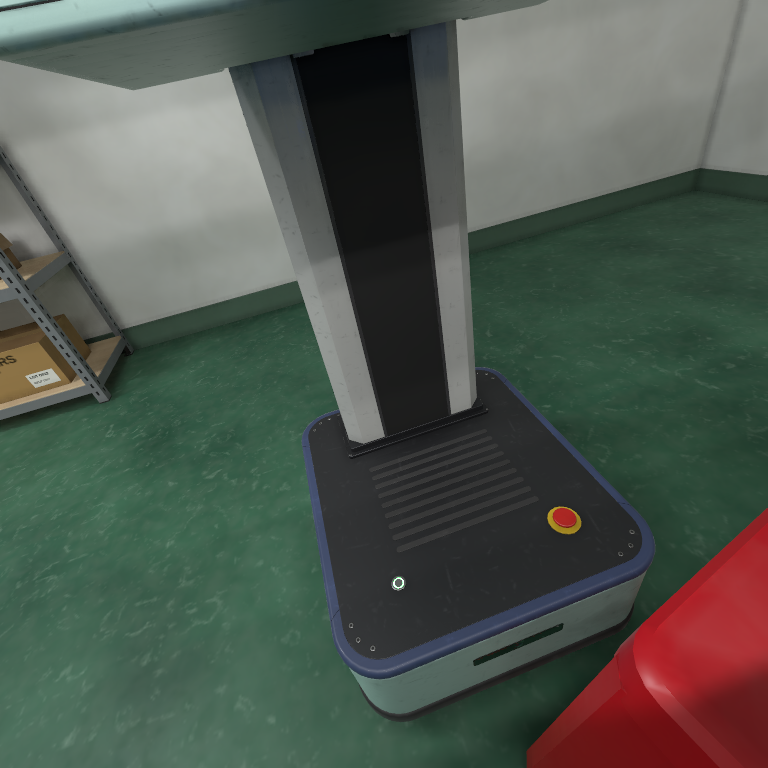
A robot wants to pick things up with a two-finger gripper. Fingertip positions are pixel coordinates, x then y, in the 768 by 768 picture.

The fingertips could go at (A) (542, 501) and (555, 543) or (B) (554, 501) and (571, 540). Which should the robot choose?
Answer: B

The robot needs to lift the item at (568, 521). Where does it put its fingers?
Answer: [[544, 515], [584, 525]]

